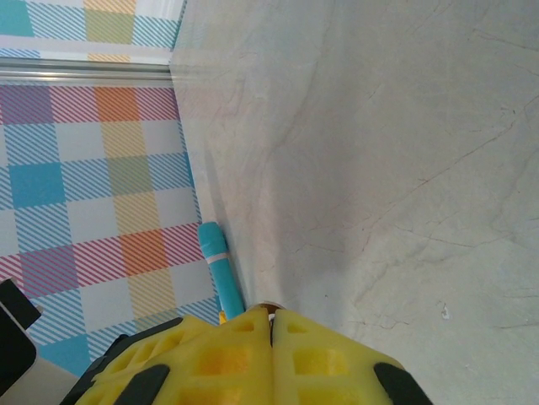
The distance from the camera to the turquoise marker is 0.57m.
